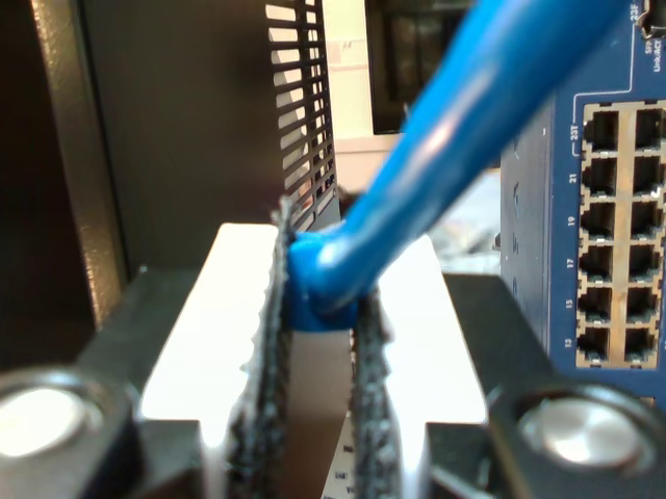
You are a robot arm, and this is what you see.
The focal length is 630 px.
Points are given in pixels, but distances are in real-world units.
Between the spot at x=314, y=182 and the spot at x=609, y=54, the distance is 37cm.
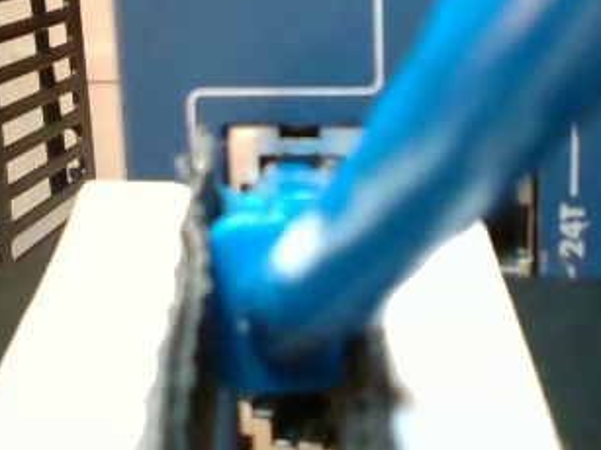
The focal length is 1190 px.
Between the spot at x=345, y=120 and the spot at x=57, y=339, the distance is 3cm.
